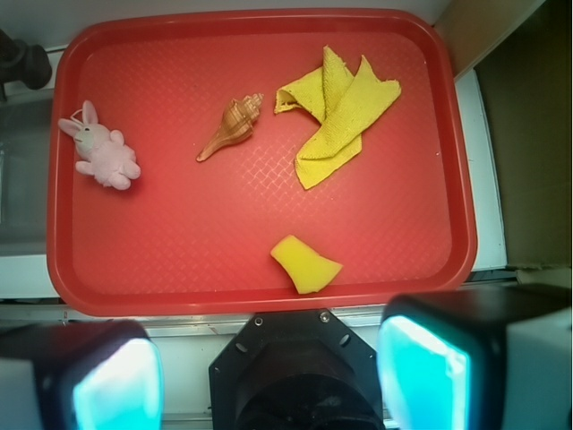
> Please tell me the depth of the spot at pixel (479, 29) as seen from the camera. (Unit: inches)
It's about 9.6 inches away.
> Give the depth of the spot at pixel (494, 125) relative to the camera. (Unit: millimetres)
Looks like 285 millimetres.
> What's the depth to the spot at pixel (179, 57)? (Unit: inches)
It's about 11.4 inches away.
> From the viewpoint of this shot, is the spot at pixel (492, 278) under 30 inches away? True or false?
true
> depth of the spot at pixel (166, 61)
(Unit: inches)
The camera is 11.4 inches from the spot at pixel (166, 61).
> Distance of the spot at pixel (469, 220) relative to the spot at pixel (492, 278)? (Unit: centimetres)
That's roughly 6.9 centimetres.
